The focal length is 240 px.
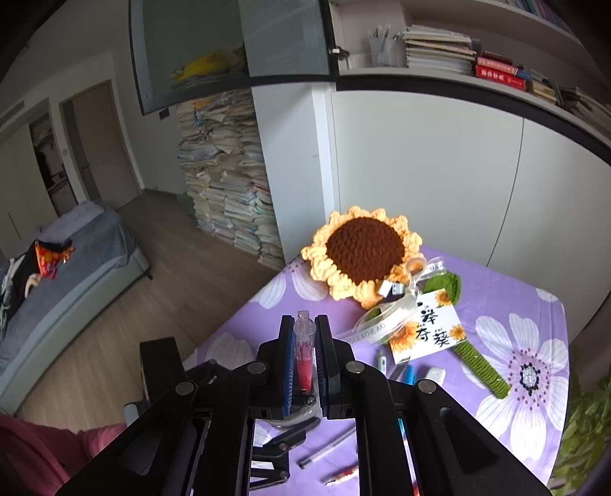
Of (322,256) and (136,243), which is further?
(136,243)

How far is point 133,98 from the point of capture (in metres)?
1.810

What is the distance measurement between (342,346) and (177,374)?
0.105 metres

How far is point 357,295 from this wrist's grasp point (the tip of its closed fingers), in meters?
0.232

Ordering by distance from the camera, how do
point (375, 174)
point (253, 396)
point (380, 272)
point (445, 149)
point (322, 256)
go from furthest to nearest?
1. point (375, 174)
2. point (445, 149)
3. point (322, 256)
4. point (380, 272)
5. point (253, 396)

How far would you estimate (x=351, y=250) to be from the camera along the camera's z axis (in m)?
0.361

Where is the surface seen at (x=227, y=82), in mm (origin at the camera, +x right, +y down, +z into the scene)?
(-137, -323, 319)

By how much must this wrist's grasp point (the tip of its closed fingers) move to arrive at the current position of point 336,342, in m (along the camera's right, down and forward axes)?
(0.013, 0.000, -0.030)

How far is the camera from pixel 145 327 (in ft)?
3.305

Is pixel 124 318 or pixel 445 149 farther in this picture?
pixel 124 318

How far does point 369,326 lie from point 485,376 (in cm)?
18.6

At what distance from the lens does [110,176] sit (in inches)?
97.48

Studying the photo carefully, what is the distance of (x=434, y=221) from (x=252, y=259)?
3.281 feet

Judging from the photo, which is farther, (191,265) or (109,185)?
(109,185)

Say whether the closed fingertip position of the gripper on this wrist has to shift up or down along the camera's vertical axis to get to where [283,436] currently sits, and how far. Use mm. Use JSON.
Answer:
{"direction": "down", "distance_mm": 116}

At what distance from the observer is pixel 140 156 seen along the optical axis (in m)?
2.519

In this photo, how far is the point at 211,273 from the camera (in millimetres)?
1282

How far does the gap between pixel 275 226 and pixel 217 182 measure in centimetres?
49.3

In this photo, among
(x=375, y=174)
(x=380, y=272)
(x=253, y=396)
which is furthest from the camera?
(x=375, y=174)

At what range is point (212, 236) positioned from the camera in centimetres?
158.6

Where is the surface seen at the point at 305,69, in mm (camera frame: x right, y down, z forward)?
(5, -467, 433)

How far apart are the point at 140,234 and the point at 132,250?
93.1cm

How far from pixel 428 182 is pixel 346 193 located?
0.901ft

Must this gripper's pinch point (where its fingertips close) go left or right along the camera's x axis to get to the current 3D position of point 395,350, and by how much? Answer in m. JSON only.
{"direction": "right", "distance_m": 0.118}

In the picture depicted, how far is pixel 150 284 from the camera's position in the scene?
1.267 m

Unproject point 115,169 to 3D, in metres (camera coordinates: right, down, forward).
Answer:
(-2.845, -1.388, 2.525)

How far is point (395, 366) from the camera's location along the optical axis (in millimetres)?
272
